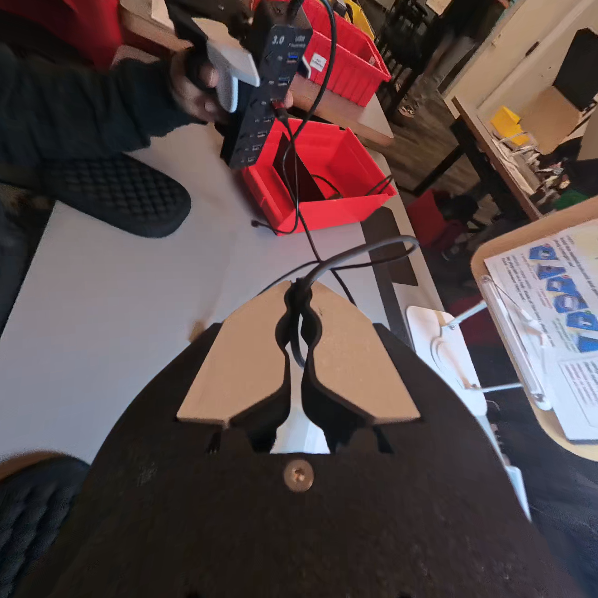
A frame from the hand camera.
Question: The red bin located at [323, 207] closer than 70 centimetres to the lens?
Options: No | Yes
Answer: Yes

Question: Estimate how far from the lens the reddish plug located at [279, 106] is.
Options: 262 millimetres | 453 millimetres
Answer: 262 millimetres

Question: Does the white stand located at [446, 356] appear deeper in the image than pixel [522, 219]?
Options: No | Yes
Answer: No

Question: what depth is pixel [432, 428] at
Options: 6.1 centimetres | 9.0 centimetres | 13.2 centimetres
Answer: 6.1 centimetres

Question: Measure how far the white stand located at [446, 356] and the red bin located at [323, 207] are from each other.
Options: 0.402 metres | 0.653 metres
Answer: 0.402 metres

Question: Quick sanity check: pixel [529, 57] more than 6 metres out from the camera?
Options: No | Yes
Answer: No

